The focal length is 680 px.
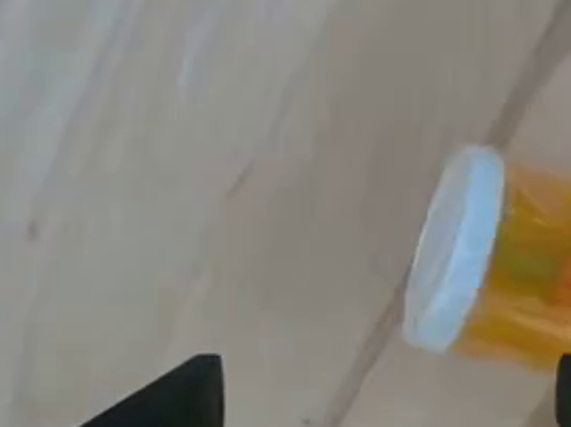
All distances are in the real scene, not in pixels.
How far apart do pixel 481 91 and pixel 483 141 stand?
0.47 inches

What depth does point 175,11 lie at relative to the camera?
0.173 m

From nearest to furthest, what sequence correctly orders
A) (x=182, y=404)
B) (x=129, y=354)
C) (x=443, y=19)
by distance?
(x=182, y=404) < (x=443, y=19) < (x=129, y=354)

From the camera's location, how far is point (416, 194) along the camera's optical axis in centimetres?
16.9

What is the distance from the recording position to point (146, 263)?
7.16 inches

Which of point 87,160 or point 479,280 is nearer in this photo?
point 479,280

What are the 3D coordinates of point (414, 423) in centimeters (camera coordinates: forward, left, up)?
(17.7, -3.4, -5.6)

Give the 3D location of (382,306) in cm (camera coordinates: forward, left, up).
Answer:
(17.4, -2.5, -2.4)

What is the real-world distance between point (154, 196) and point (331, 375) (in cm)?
6.6

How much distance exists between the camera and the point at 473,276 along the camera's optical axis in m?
0.129

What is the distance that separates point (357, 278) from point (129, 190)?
0.063m

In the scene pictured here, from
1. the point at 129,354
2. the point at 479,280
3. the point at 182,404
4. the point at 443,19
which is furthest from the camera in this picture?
the point at 129,354

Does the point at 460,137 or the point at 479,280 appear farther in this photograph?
the point at 460,137

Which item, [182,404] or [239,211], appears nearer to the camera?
[182,404]

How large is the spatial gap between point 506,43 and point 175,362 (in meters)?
0.117

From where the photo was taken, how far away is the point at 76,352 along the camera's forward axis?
0.188 m

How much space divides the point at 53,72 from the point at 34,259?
1.94 inches

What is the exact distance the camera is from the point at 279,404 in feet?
0.596

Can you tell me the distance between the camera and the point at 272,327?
179mm

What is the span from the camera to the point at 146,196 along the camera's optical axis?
180 mm

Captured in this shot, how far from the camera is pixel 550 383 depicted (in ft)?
0.558

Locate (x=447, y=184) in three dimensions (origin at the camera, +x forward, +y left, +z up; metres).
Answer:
(0.158, -0.038, 0.007)

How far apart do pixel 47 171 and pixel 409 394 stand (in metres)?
0.111
